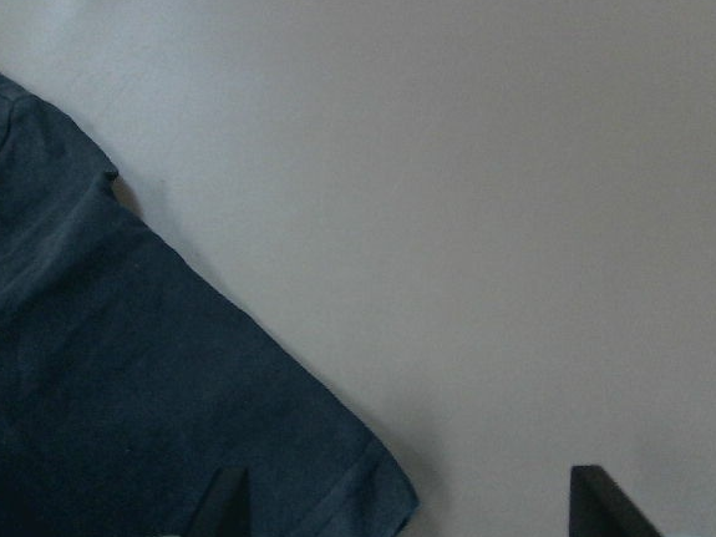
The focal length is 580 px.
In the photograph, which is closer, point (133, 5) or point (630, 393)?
point (630, 393)

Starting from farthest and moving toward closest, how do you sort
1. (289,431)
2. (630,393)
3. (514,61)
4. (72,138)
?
1. (72,138)
2. (514,61)
3. (289,431)
4. (630,393)

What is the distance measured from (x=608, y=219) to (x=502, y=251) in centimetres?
3.9

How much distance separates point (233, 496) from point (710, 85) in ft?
0.751

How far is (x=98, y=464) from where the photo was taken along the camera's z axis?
21.1 cm

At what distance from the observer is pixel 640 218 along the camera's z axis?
0.203 m

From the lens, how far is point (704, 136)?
0.709 ft

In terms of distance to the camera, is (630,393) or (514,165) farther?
(514,165)

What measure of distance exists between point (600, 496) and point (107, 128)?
0.259 metres

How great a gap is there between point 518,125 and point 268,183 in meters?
0.104

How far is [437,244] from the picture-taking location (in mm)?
211

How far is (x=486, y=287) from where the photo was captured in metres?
0.200

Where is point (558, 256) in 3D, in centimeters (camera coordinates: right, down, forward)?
(7.0, -0.4, 19.9)

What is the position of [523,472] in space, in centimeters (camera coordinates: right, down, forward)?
(5.0, 6.2, 17.4)

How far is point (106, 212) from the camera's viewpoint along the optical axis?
0.818 feet

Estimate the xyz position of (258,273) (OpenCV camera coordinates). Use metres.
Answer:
(-0.040, 0.002, 0.230)

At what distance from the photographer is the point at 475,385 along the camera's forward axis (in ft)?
0.622

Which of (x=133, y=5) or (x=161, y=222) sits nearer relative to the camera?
(x=161, y=222)

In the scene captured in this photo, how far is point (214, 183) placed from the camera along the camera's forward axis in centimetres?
25.0

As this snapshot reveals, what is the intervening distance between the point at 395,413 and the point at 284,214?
0.092 metres

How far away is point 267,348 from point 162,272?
60 mm

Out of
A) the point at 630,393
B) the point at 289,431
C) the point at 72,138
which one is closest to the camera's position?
the point at 630,393

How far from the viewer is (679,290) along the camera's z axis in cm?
19.2
